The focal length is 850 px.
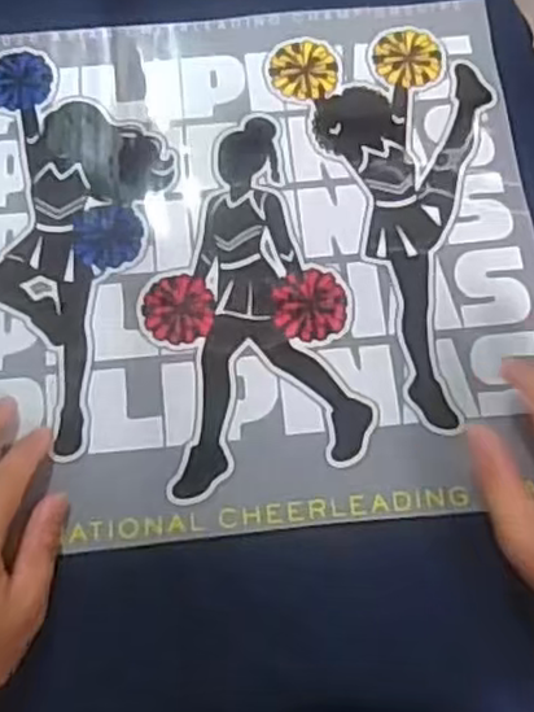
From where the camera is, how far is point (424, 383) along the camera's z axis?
51.5 cm

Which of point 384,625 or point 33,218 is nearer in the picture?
point 384,625

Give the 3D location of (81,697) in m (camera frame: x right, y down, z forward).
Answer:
(-0.096, 0.171, 0.469)

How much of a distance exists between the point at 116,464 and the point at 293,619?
0.128 metres

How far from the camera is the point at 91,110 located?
55.8cm

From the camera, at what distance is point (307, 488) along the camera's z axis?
49.8 centimetres

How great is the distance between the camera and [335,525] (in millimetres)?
491

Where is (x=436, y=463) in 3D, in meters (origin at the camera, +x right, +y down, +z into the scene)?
(0.096, 0.058, 0.505)

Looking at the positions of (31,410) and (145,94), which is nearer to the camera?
(31,410)

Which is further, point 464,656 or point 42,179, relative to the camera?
point 42,179

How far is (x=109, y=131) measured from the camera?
1.813ft

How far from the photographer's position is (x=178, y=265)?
0.530 m

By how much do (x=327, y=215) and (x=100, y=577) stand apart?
251 mm

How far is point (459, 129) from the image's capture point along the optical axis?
1.833 feet

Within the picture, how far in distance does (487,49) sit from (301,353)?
25.4 cm

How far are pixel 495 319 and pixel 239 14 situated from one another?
0.283 meters

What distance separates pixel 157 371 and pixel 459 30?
1.042ft

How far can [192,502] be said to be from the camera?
0.496 meters

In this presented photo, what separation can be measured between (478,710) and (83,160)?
0.395m

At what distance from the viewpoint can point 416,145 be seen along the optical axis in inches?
21.82

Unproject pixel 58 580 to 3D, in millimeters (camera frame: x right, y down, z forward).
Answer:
(-112, 116, 476)
